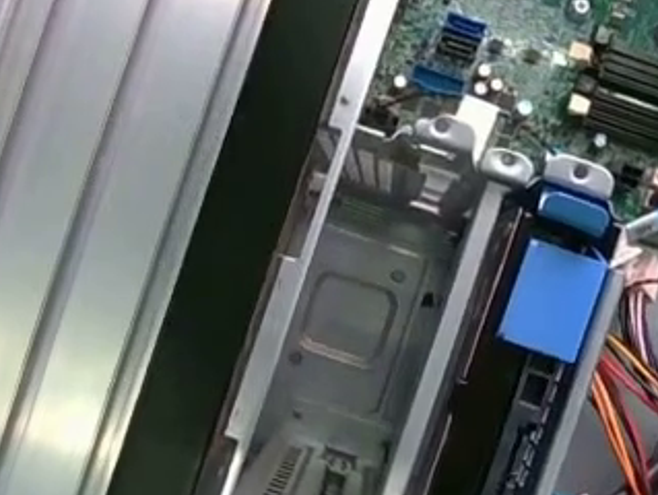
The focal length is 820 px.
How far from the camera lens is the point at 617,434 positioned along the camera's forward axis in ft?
0.904

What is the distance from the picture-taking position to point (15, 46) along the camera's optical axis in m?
0.373

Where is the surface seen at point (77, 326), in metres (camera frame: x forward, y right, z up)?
(0.368, -0.110, -0.035)

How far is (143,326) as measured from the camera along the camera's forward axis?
1.204 ft

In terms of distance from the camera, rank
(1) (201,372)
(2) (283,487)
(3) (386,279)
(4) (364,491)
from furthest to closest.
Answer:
(3) (386,279) → (4) (364,491) → (2) (283,487) → (1) (201,372)

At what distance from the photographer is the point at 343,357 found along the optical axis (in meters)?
0.354

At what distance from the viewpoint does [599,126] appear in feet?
1.076

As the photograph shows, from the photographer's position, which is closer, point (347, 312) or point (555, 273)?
point (555, 273)

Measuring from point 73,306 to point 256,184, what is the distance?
0.209 meters

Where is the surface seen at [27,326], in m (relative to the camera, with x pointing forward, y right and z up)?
(0.369, -0.132, -0.035)

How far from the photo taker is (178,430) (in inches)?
7.32

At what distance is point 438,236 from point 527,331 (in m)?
0.156

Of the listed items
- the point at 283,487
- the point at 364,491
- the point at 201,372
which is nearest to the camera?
the point at 201,372

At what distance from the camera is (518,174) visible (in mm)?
196

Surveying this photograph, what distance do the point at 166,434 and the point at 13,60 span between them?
246mm

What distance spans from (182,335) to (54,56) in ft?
0.753

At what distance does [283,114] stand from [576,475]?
0.235m

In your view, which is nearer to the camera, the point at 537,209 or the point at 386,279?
the point at 537,209

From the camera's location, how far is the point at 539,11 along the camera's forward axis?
0.337 metres

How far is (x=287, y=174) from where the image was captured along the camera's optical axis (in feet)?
0.611

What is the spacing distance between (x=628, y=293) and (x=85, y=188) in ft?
0.779

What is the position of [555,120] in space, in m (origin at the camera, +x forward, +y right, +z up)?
(0.335, 0.095, 0.053)
